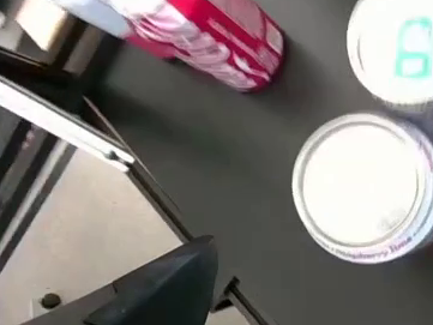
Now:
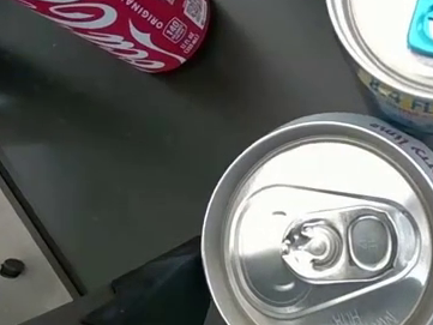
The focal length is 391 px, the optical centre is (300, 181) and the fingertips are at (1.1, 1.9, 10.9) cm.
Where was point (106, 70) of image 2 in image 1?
[212, 94]
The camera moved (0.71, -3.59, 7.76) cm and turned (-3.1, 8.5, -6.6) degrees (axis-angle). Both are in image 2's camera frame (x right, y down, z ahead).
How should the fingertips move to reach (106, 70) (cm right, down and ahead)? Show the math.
In image 1: (212, 94)
Lens distortion: small
Without the rotation = (212, 94) rotated by (3.1, -8.5, 6.6) degrees = (160, 53)
Parallax in x = 160 - 106 = 54 px
Pixels from centre = 160 - 300 = -140 px
Depth = (focal length * move right - pixels from centre * move ahead) / parallax = (391 * 0.71 - (-140) * 7.76) / 54 = (277.61 - (-1086.4)) / 54 = 1364.01 / 54 = 25.3 cm
Right of the camera = (x - centre x) * depth / focal length = (106 - 300) * 25.3 / 391 = -12.6 cm
Down from the camera = (y - centre y) * depth / focal length = (70 - 181) * 25.3 / 391 = -7.2 cm
From the fingertips = (right, down, depth) - fingertips = (-12.6, -7.2, 25.3) - (1.1, 1.9, 10.9) = (-13.7, -9.1, 14.4) cm
Between the fingers? no
